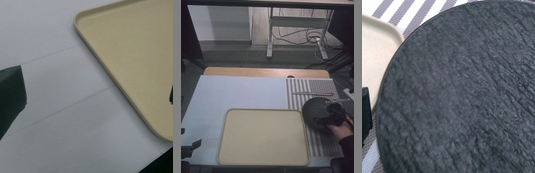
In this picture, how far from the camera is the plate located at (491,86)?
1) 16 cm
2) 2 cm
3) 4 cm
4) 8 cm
1) 16 cm
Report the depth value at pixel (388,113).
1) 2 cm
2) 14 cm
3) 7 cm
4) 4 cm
2) 14 cm
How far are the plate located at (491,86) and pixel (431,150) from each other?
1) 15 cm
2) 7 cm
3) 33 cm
2) 7 cm
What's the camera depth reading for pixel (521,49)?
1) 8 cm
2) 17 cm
2) 17 cm
